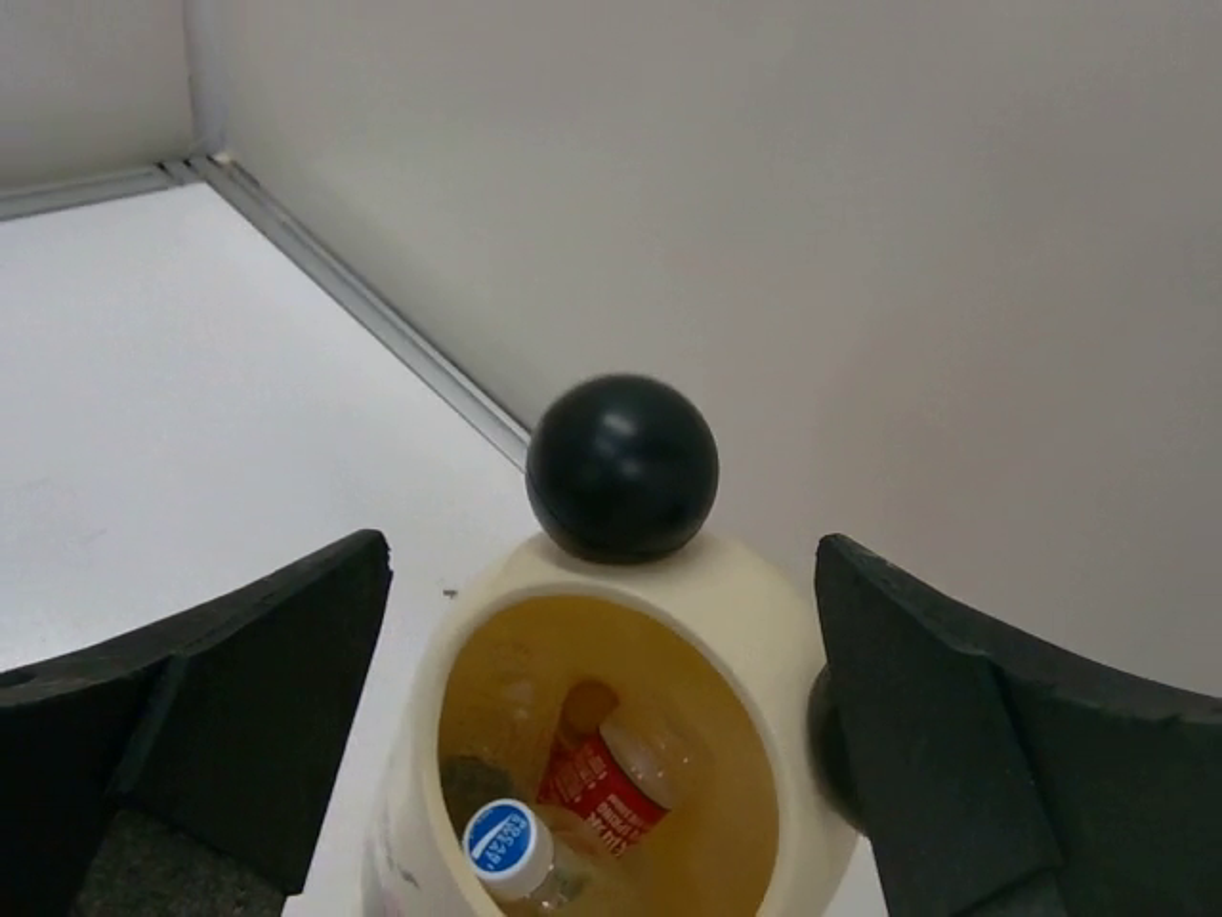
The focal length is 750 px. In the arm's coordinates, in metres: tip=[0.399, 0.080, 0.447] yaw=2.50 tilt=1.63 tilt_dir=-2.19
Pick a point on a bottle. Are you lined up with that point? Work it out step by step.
Bottle: pixel (634, 768)
Spot straight below the gripper: (439, 828)
Offset right in the picture ≈ 0.110 m
Offset up in the picture ≈ 0.071 m
Picture right, in the arm's axes = (cos(yaw), sin(yaw)) = (cos(2.50), sin(2.50)) = (-0.801, 0.598)
Picture up, in the arm's axes = (-sin(yaw), cos(yaw)) = (-0.598, -0.801)
Move = offset right · picture right + offset up · picture up = 0.110 · (-0.801, 0.598) + 0.071 · (-0.598, -0.801) = (-0.131, 0.009) m
Target = tip + move = (0.399, 0.080) + (-0.131, 0.009) = (0.268, 0.089) m
Length of the move = √((-0.131)² + 0.009²) = 0.131 m
Lined up (within 0.02 m)? 0.131 ≥ 0.02, so no
